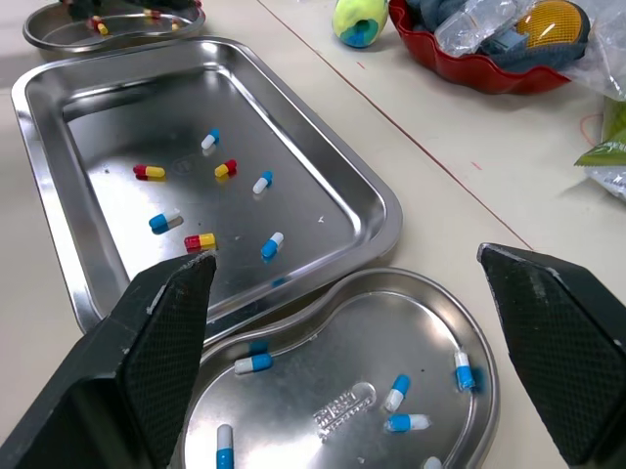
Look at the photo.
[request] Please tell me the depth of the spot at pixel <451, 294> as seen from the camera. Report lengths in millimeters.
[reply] 225 millimeters
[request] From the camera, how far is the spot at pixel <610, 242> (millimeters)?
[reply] 289 millimeters
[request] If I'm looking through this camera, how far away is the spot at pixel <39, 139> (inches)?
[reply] 10.7 inches
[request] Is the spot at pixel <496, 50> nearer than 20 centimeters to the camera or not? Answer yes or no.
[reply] no
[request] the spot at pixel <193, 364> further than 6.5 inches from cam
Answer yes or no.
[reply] no
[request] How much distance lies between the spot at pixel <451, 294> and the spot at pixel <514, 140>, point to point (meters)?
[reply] 0.217 meters
